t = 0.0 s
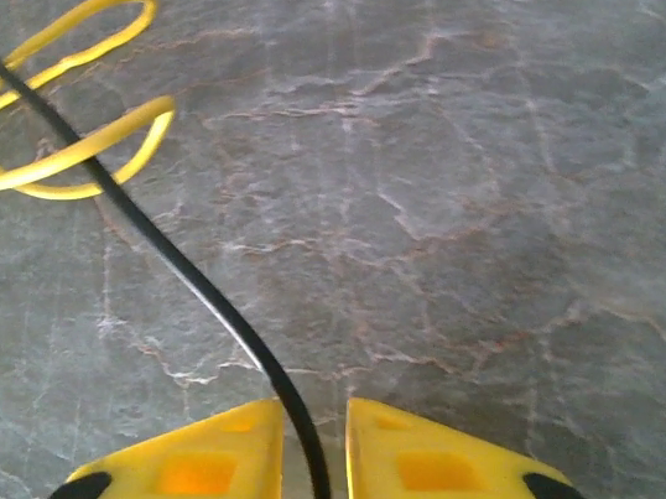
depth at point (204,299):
109 mm
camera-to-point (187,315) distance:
110 mm
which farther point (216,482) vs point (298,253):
Point (298,253)
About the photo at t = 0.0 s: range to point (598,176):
87 mm
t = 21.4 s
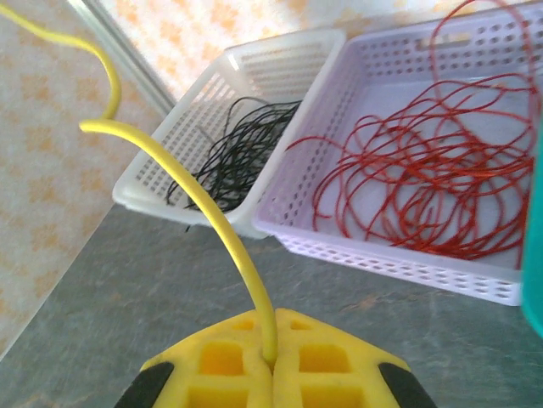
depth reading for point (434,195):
370 mm
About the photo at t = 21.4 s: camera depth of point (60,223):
667 mm
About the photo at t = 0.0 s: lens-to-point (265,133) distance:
108 mm
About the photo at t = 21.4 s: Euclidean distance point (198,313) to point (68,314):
263 mm
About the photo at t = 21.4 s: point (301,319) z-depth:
83 mm
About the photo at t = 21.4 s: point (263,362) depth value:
64 mm
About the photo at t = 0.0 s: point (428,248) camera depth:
95 mm
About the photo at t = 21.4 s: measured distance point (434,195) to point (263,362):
357 mm
